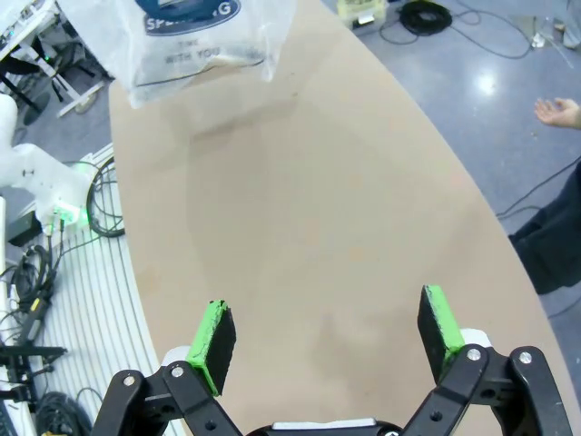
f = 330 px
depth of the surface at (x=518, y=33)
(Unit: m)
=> around 1.713 m
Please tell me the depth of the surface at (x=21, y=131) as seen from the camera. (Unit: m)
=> around 1.821 m
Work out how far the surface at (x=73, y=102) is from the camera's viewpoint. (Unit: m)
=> around 1.715 m
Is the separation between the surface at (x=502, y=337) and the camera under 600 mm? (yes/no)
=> yes
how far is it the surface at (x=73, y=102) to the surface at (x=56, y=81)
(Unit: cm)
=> around 20.6 cm
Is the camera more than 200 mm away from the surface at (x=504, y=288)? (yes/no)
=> yes
